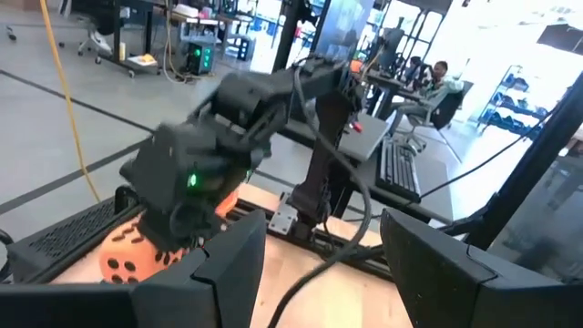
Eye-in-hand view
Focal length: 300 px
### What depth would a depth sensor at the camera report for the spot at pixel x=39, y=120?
Roughly 2.34 m.

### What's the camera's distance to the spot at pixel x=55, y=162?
Roughly 1.97 m.

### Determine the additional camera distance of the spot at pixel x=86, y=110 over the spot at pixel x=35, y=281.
Roughly 2.27 m.

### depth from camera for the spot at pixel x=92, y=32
Roughly 3.70 m.

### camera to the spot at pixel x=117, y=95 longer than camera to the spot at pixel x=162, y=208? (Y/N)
Y.

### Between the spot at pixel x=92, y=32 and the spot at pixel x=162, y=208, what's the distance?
Roughly 4.56 m.

